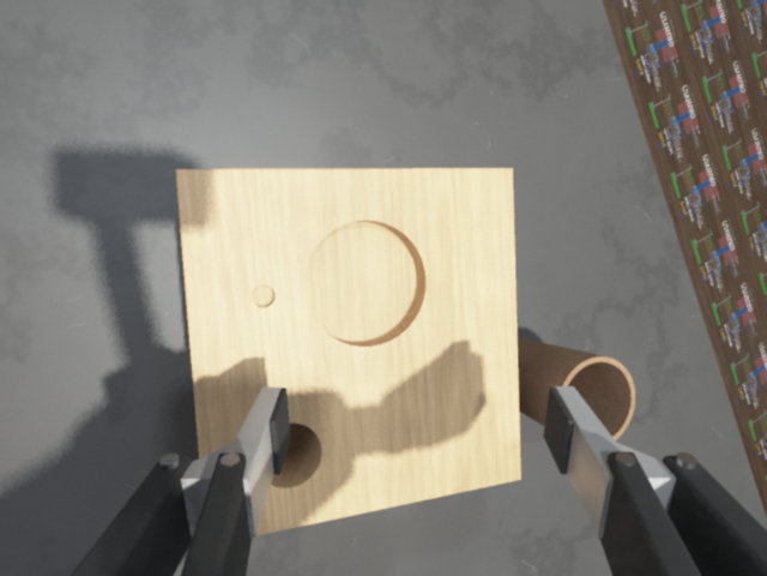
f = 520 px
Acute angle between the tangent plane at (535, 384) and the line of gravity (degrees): 2 deg
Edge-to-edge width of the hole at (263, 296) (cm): 0.9 cm
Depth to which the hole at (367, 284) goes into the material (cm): 1.1 cm
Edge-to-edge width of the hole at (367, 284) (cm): 5.3 cm
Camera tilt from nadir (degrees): 18 deg
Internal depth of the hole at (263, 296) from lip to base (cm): 0.5 cm
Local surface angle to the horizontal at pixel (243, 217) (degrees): 0 deg
